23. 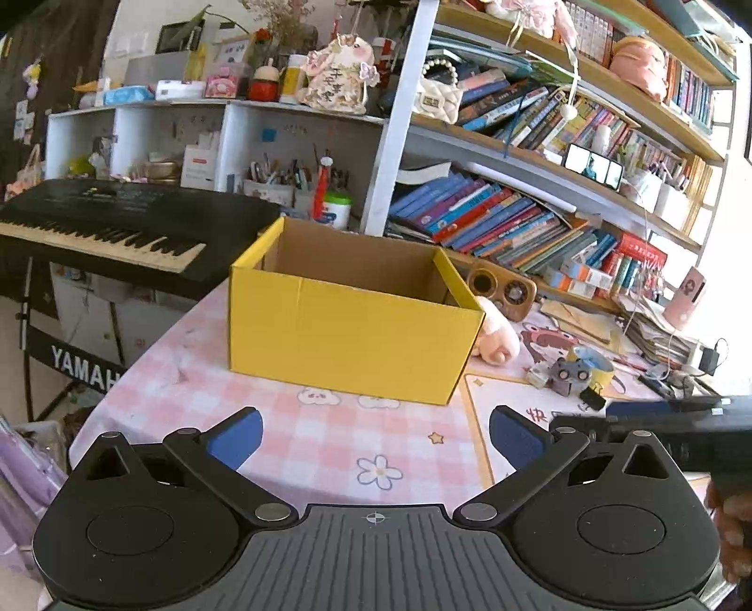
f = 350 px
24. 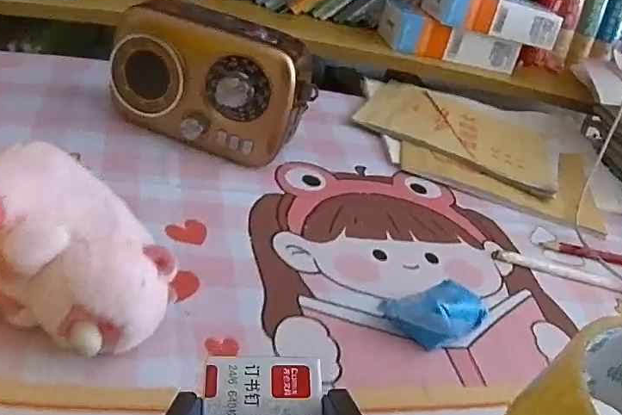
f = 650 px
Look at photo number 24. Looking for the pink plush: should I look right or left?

Left

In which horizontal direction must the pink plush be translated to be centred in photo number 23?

Left

